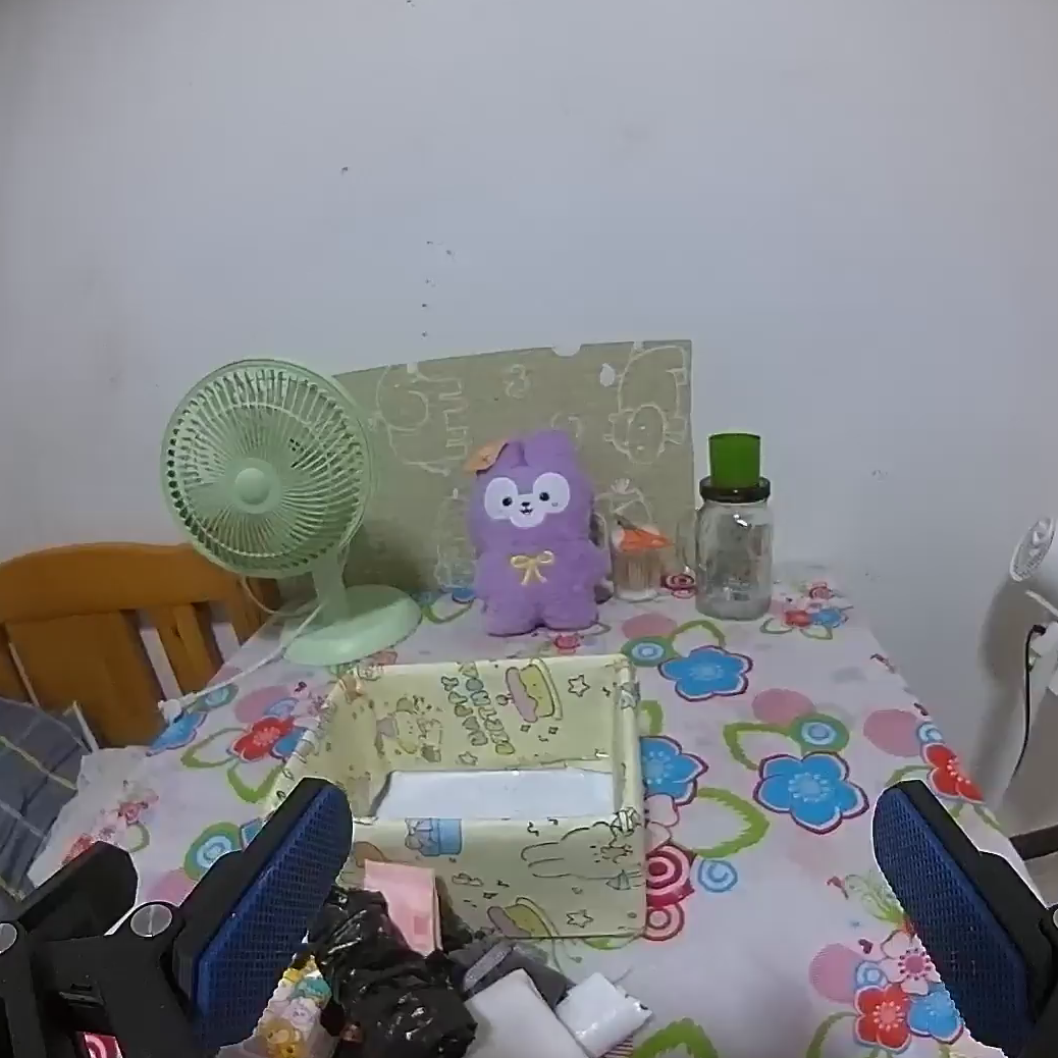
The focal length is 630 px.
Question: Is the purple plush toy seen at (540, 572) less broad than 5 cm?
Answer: No

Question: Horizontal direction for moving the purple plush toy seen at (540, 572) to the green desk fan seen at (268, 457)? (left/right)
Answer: Left

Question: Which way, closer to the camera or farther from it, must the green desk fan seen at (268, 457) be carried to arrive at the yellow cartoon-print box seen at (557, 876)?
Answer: Closer

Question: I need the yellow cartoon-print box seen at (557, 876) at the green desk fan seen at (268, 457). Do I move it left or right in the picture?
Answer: Left

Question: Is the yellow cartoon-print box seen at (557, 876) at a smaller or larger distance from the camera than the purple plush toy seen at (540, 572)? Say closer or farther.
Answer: Closer

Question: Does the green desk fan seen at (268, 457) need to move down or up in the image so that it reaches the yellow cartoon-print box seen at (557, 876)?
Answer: Down

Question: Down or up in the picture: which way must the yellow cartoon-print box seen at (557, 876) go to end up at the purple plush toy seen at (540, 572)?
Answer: Up

